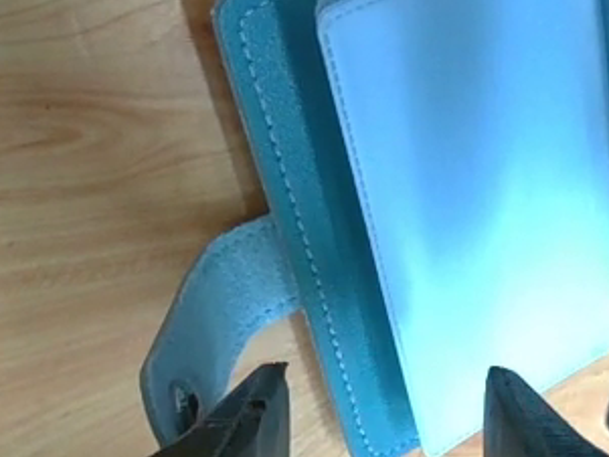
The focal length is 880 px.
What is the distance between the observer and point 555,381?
19.1 centimetres

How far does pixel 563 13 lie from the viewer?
0.16 m

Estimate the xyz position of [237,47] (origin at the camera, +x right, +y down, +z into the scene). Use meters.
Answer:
(-0.010, -0.029, 0.143)

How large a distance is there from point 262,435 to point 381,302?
62mm

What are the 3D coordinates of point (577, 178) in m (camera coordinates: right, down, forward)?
(0.055, -0.010, 0.172)

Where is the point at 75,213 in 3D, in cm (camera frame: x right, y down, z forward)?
(-3.9, -0.2, 15.6)

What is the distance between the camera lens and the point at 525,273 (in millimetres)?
176

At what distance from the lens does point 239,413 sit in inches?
4.59

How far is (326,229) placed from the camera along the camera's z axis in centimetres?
15.9

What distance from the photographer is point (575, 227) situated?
17.6cm

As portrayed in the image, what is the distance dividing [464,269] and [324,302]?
0.091ft

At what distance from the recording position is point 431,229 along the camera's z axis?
0.531ft

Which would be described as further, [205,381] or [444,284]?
[444,284]

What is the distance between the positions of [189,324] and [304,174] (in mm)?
33

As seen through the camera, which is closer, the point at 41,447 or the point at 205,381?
the point at 205,381

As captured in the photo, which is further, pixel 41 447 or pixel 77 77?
pixel 41 447

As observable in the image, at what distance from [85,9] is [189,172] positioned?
0.106 feet

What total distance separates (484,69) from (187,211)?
0.194 feet

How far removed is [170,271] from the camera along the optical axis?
0.540 ft

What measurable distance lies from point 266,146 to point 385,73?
0.077 feet

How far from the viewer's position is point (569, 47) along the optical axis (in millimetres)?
161
